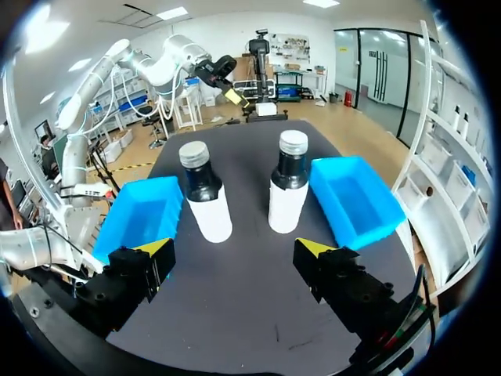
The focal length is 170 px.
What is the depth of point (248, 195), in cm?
40.9
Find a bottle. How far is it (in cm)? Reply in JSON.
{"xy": [206, 196], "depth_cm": 23.3}
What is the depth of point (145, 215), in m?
0.369
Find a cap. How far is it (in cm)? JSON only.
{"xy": [193, 153], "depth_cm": 20.0}
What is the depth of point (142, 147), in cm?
235.3
